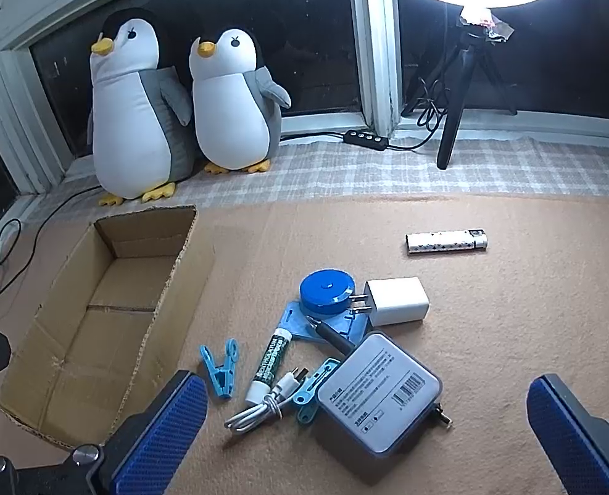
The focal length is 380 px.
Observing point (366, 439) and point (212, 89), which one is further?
point (212, 89)

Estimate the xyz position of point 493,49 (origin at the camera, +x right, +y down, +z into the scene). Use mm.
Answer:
(265, -300, 457)

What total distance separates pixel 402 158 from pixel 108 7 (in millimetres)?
561

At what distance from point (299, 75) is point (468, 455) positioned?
1.809 feet

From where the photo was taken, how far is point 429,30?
0.444 meters

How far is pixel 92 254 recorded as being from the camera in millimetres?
418

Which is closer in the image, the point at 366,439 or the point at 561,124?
the point at 366,439

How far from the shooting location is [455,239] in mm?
355

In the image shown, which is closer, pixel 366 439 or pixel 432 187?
pixel 366 439

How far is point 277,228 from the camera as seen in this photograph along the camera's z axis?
0.438 meters

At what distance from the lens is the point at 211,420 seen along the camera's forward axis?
0.921ft

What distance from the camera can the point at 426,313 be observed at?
302 millimetres

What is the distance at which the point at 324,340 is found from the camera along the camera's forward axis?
313 mm

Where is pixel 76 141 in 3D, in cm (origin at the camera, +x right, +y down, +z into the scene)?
(-51.3, -23.4, 71.2)

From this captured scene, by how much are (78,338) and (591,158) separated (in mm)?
722

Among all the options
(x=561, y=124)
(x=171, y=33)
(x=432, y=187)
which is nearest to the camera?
(x=432, y=187)

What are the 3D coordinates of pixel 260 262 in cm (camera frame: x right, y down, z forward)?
(-4.6, 1.6, 40.1)

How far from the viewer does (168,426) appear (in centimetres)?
9.0

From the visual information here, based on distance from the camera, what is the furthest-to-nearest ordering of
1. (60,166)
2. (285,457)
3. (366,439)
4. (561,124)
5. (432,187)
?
(60,166)
(561,124)
(432,187)
(285,457)
(366,439)

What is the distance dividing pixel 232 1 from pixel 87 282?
1.428 ft

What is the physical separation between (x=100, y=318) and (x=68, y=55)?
1.735 feet

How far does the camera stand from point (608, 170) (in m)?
0.408

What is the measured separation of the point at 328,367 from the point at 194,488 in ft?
0.477
